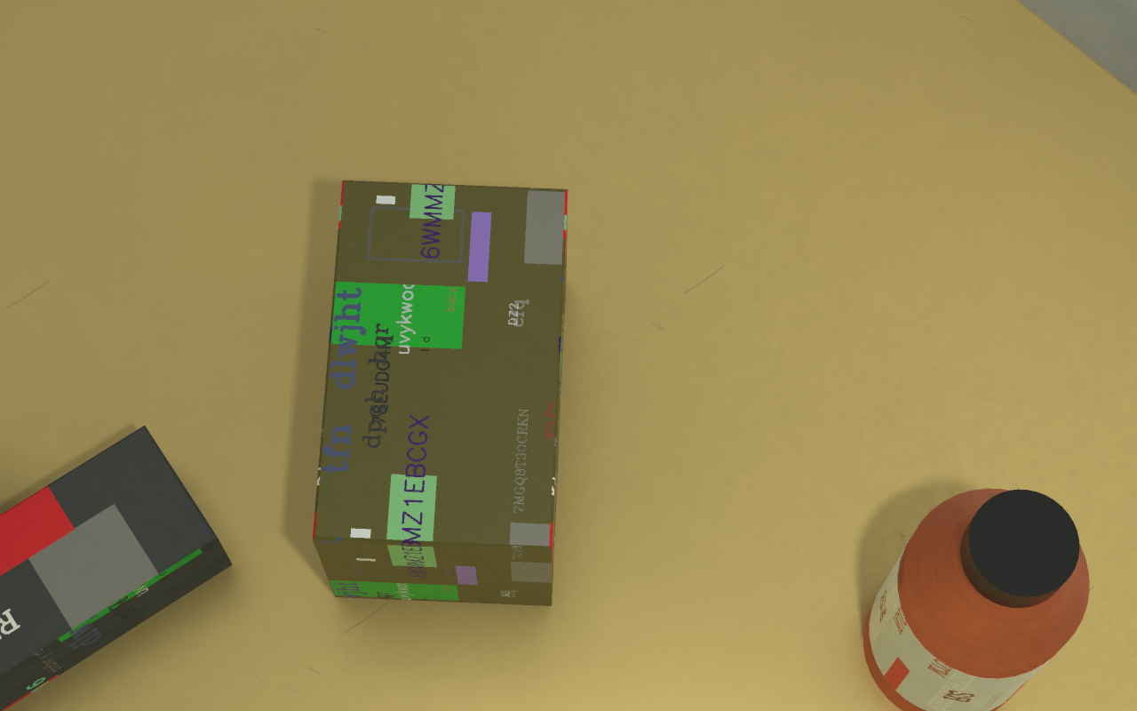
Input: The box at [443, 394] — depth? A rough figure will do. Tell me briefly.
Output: 0.66 m from the camera.
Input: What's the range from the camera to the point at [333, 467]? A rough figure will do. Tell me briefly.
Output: 0.65 m.
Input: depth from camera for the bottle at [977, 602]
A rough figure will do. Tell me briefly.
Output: I'd say 0.60 m.
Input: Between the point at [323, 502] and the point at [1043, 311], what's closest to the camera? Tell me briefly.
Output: Closer: the point at [323, 502]
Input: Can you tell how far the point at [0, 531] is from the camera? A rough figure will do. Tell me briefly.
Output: 0.68 m from the camera.
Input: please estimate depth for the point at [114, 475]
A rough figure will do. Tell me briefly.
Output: I'd estimate 0.69 m.
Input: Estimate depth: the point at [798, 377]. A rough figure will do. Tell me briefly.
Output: Its depth is about 0.74 m.
